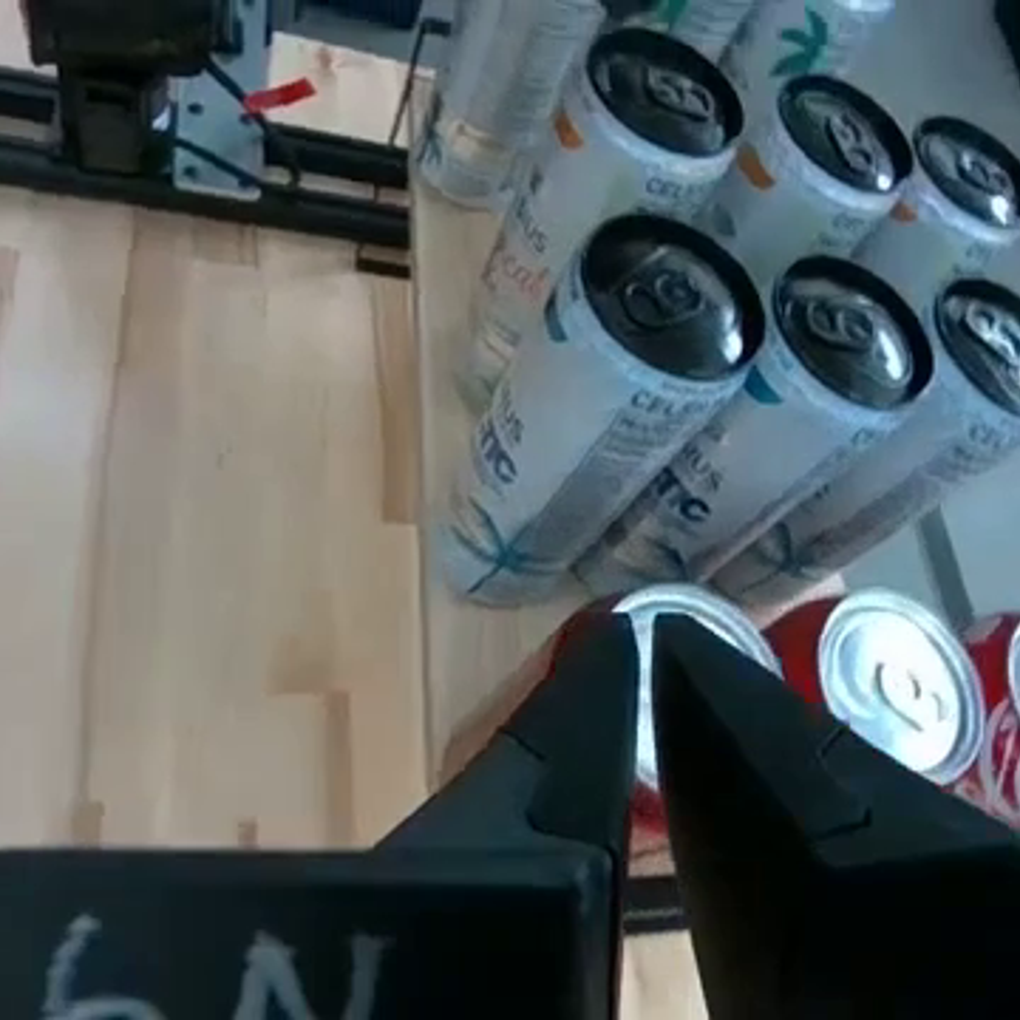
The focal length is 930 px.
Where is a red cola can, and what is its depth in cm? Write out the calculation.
Pixel: (876, 664)
Edge pixels: (799, 606), (982, 736)
Size in the image = √((982 - 799)² + (736 - 606)²) = 224 px
Real size ≈ 6.1 cm
Distance = focal length × real size / size in the image = 930 × 6.1 / 224 = 25.3 cm
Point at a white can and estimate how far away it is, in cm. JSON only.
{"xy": [808, 194], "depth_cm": 30.4}
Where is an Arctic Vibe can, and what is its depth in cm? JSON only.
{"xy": [840, 378], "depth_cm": 25.2}
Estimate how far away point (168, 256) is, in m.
0.543
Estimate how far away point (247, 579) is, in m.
0.472
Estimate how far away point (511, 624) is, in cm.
35.3
